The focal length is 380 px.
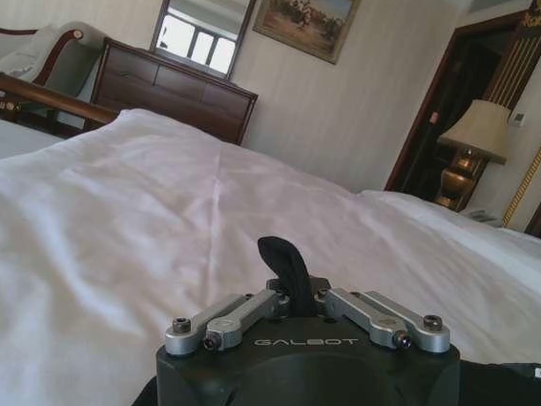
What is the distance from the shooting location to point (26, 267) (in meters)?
0.284

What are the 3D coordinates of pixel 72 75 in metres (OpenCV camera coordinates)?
(-1.446, -0.927, 2.734)

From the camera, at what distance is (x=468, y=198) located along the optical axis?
261.1 centimetres

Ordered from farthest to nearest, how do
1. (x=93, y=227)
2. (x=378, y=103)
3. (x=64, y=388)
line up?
(x=378, y=103) → (x=93, y=227) → (x=64, y=388)

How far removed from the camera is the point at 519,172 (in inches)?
89.93

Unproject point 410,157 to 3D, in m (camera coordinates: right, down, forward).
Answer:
(1.361, -0.444, 3.617)

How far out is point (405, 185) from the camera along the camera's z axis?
367.2 cm

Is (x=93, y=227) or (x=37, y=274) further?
(x=93, y=227)

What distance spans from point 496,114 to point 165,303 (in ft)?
8.280

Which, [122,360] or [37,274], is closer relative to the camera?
[122,360]

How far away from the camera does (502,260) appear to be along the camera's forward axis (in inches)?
39.45

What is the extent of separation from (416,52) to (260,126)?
1625 millimetres

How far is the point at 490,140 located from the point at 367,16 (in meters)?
1.744

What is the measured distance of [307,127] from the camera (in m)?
3.523

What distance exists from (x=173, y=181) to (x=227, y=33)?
2895 mm

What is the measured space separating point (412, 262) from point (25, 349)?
25.83 inches

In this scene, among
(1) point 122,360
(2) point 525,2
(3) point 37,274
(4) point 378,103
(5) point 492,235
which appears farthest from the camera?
(4) point 378,103

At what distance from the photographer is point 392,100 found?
11.708 feet

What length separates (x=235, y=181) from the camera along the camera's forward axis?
781 mm

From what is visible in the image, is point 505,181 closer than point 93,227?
No

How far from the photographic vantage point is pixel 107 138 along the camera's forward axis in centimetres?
83.1

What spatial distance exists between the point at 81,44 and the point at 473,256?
102.49 inches

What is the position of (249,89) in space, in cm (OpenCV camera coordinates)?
(-18.4, -101.6, 335.4)
